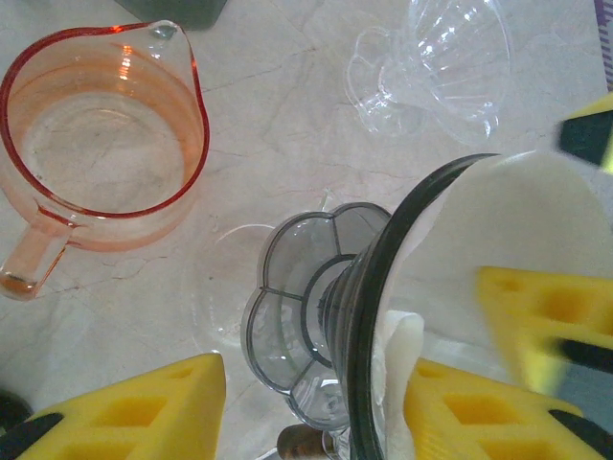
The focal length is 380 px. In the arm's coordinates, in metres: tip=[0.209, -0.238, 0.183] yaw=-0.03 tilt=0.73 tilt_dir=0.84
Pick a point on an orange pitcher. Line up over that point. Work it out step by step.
Orange pitcher: at (97, 144)
Spot straight below the gripper: (304, 373)
Offset right in the image ≈ -0.044 m
Offset up in the image ≈ 0.098 m
Image right, in the arm's axes = (cos(yaw), sin(yaw)) = (cos(-0.03), sin(-0.03)) = (1.000, -0.030)
Image up, in the arm's axes = (-sin(yaw), cos(yaw)) = (0.030, 1.000)
Move = offset right · image right + offset up · image up = -0.044 · (1.000, -0.030) + 0.098 · (0.030, 1.000) = (-0.041, 0.099) m
Target = tip + move = (0.209, -0.238) + (-0.041, 0.099) = (0.168, -0.139) m
Distance to move = √((-0.041)² + 0.099²) = 0.107 m
Lined up before the move (within 0.02 m)? 0.107 ≥ 0.02, so no
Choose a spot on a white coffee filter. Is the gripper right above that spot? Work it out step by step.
White coffee filter: at (508, 231)
Spot straight below the gripper: (304, 373)
Offset right in the image ≈ 0.071 m
Offset up in the image ≈ 0.037 m
Image right, in the arm's axes = (cos(yaw), sin(yaw)) = (cos(-0.03), sin(-0.03)) = (1.000, -0.030)
Image up, in the arm's axes = (-sin(yaw), cos(yaw)) = (0.030, 1.000)
Move = offset right · image right + offset up · image up = 0.071 · (1.000, -0.030) + 0.037 · (0.030, 1.000) = (0.072, 0.035) m
Target = tip + move = (0.209, -0.238) + (0.072, 0.035) = (0.281, -0.203) m
Distance to move = √(0.072² + 0.035²) = 0.080 m
Lined up (within 0.02 m)? 0.080 ≥ 0.02, so no
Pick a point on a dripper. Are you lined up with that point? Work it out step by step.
Dripper: at (369, 317)
Spot straight below the gripper: (304, 373)
Offset right in the image ≈ 0.003 m
Offset up in the image ≈ 0.016 m
Image right, in the arm's axes = (cos(yaw), sin(yaw)) = (cos(-0.03), sin(-0.03)) = (1.000, -0.030)
Image up, in the arm's axes = (-sin(yaw), cos(yaw)) = (0.030, 1.000)
Move = offset right · image right + offset up · image up = 0.003 · (1.000, -0.030) + 0.016 · (0.030, 1.000) = (0.003, 0.016) m
Target = tip + move = (0.209, -0.238) + (0.003, 0.016) = (0.212, -0.222) m
Distance to move = √(0.003² + 0.016²) = 0.016 m
Lined up (within 0.02 m)? 0.016 < 0.02, so yes
